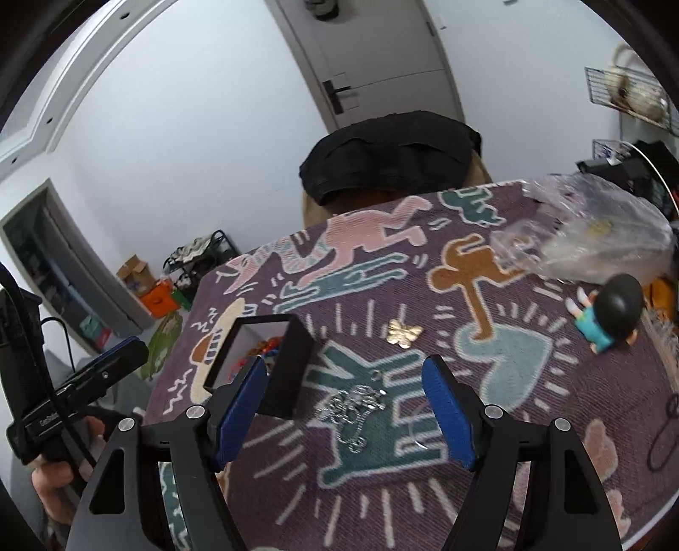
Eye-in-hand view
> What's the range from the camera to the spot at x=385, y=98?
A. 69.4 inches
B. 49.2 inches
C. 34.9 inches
B.
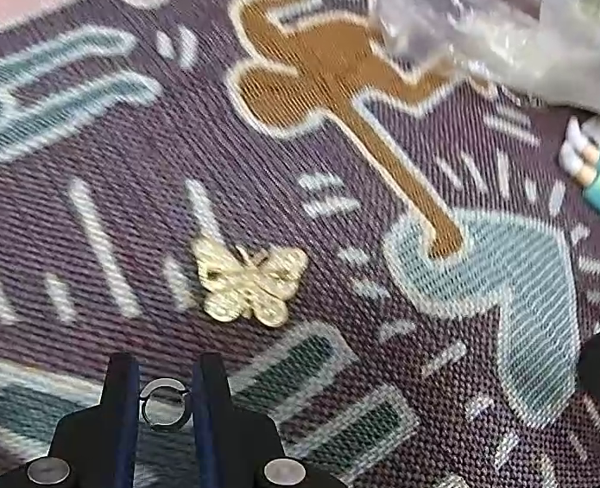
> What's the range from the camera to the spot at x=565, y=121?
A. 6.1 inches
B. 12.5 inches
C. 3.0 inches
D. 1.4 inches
B.
